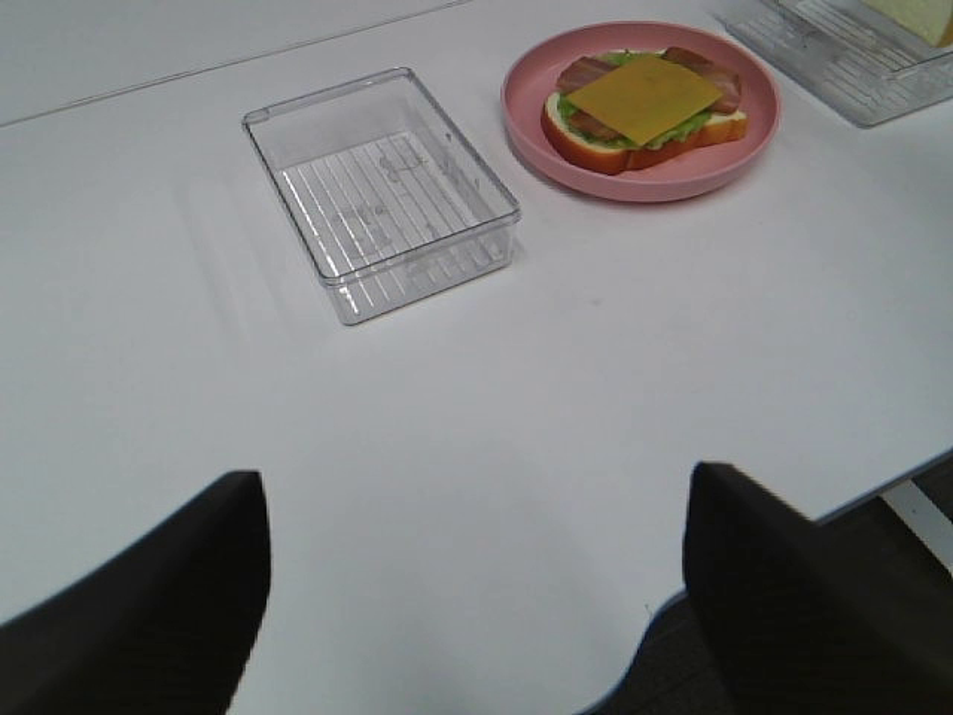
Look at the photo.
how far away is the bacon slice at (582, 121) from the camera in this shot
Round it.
55 cm.
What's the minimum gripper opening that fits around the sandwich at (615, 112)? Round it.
15 cm.
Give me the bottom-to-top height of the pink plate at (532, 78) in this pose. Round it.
3 cm.
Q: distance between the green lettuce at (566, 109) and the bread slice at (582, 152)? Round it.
4 cm.
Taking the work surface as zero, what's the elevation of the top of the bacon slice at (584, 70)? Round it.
3 cm.
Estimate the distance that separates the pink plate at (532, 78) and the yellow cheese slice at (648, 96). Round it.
10 cm.
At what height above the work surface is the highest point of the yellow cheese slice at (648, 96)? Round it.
4 cm.
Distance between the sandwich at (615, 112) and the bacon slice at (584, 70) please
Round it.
6 cm.
